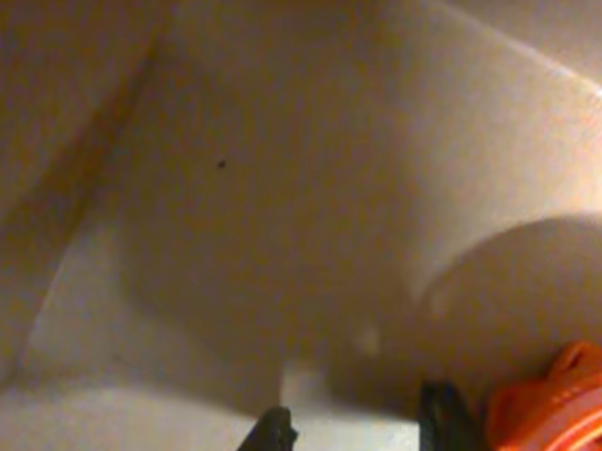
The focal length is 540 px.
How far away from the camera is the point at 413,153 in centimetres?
9.7

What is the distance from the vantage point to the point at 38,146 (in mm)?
108

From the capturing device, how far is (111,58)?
0.338ft

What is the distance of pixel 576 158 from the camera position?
9.4cm

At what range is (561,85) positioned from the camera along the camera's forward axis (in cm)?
9.3

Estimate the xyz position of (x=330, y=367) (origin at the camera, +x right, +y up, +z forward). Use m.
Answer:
(0.006, -0.027, 0.104)

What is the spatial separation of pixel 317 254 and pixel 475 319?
32 mm

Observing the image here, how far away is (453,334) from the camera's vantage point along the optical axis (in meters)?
0.100

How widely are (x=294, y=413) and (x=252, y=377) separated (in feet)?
0.036

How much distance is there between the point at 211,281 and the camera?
0.104 m

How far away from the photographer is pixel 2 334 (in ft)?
0.365

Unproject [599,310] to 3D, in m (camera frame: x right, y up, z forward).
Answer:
(0.055, -0.016, 0.097)

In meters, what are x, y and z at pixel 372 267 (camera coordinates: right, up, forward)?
(0.014, -0.008, 0.101)

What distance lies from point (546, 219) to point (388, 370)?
0.041m

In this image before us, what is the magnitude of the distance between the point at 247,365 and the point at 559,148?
0.071 meters

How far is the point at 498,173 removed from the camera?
96 mm

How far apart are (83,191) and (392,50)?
2.51 inches

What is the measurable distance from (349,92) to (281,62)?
0.044ft
